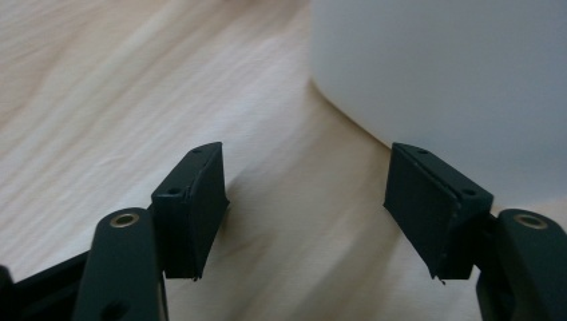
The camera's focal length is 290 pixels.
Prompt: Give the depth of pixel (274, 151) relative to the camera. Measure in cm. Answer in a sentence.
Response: Pixel (274, 151) is at a depth of 11.4 cm.

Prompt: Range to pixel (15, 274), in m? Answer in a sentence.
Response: The distance between the lens and pixel (15, 274) is 0.095 m.

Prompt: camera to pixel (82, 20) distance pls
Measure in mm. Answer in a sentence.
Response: The depth of pixel (82, 20) is 140 mm.

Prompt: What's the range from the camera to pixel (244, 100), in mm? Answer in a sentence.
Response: The range from the camera to pixel (244, 100) is 123 mm.

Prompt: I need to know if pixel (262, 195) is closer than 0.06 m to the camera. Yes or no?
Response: no

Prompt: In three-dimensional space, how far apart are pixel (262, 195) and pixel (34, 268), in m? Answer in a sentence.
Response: In the real scene, pixel (262, 195) and pixel (34, 268) are separated by 0.080 m, point to point.

